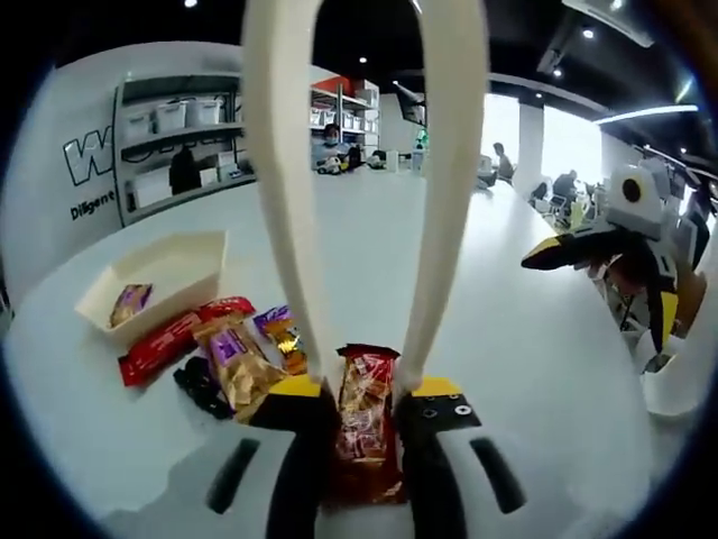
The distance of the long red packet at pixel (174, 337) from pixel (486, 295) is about 256 mm.
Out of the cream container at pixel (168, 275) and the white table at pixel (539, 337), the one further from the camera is the cream container.
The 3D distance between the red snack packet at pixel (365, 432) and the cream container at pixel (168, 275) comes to 266 mm.
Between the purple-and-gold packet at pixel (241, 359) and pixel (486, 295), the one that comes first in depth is the purple-and-gold packet at pixel (241, 359).
